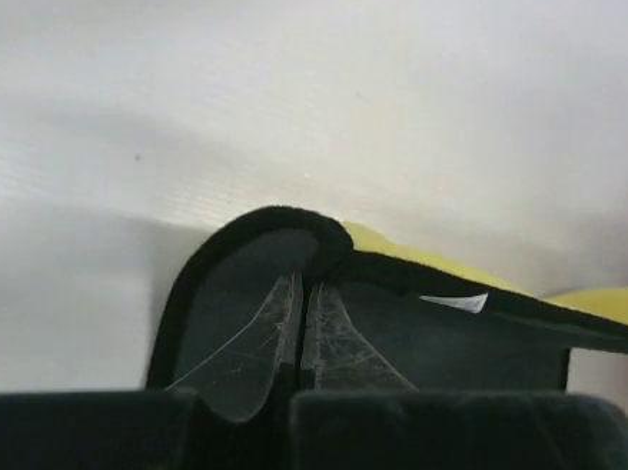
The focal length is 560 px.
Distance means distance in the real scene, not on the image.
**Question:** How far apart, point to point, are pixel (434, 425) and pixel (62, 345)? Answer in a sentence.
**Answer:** I'd say 22.2 cm.

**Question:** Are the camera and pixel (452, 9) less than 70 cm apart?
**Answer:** Yes.

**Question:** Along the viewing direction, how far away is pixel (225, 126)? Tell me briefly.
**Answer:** Approximately 25.7 cm.

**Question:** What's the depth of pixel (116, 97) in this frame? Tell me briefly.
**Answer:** Depth: 23.3 cm.

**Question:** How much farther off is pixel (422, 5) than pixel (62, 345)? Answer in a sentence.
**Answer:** I'd say 9.0 cm.

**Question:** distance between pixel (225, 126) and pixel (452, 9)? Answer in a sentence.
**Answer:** It's about 16.4 cm.

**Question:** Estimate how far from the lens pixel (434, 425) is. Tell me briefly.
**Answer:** Looks like 3.2 cm.

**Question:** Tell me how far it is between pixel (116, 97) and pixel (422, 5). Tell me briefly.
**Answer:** 18.0 cm or so.

